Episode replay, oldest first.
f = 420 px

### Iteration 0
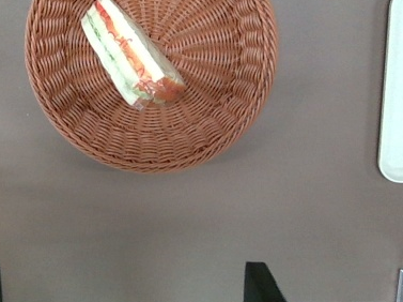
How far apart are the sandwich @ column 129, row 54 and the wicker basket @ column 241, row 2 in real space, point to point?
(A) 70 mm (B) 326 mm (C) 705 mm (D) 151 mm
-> D
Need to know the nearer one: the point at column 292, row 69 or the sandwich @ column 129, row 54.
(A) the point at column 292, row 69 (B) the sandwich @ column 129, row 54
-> B
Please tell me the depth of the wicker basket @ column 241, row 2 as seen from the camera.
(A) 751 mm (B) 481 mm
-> B
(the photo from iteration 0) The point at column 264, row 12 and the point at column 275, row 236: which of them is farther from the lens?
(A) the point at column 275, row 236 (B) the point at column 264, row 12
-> A

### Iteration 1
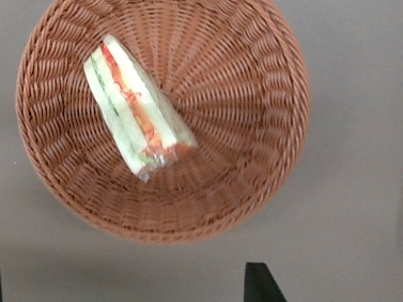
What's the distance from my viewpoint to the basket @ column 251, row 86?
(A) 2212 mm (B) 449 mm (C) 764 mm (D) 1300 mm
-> B
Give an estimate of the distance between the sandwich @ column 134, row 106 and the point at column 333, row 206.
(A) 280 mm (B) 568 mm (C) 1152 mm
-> A
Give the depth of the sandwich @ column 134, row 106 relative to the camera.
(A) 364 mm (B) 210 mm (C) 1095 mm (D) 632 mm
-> A

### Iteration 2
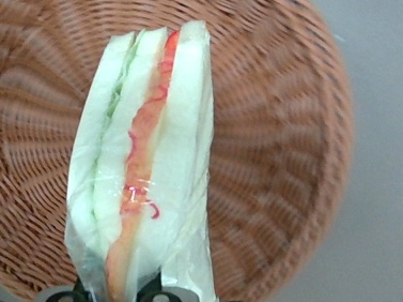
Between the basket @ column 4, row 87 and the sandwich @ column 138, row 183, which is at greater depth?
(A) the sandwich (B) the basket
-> B
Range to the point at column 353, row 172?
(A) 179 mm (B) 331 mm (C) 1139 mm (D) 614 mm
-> B
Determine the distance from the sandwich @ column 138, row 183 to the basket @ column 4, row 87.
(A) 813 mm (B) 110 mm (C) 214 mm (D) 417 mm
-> C
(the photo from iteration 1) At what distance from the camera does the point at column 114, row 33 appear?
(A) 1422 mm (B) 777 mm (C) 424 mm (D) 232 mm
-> C
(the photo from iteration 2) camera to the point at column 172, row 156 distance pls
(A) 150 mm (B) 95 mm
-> A

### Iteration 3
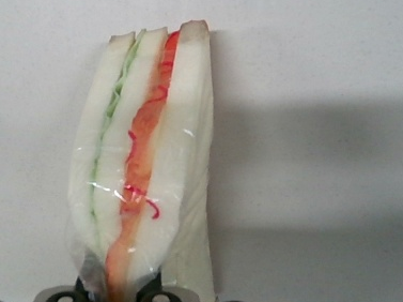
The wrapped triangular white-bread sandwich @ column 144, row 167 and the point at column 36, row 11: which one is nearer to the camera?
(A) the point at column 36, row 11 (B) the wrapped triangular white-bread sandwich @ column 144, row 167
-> B
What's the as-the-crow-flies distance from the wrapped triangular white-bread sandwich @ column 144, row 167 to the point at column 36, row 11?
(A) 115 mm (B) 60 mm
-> A
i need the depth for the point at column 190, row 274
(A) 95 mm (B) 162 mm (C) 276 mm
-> B
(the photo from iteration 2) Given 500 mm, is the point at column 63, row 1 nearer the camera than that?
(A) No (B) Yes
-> B
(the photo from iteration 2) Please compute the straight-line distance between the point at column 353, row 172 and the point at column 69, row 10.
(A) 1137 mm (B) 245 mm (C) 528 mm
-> B

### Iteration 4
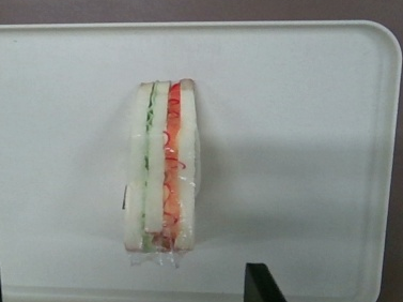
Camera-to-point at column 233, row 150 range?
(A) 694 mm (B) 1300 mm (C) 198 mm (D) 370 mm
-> D
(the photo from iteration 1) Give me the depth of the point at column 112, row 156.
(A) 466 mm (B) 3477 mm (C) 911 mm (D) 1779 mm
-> A
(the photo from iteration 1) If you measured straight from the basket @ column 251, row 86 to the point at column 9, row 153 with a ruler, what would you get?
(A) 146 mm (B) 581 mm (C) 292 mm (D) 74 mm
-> C
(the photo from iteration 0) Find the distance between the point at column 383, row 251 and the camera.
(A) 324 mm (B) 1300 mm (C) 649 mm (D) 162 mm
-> C
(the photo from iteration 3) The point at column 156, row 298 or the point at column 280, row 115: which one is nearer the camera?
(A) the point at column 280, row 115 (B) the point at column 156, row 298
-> B
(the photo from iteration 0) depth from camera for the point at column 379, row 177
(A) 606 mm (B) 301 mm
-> A
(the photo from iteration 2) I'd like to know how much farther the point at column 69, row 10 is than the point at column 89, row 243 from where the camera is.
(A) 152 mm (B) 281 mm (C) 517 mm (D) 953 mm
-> A
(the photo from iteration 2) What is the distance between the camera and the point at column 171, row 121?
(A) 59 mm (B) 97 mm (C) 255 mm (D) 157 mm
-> D
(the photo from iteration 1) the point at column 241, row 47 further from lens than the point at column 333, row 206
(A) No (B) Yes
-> A
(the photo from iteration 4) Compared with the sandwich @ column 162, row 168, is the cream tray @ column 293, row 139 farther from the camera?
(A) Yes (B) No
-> A
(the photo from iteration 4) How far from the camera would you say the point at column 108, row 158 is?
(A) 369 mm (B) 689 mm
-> A
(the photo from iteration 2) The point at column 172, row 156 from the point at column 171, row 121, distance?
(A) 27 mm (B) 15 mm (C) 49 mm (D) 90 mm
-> B
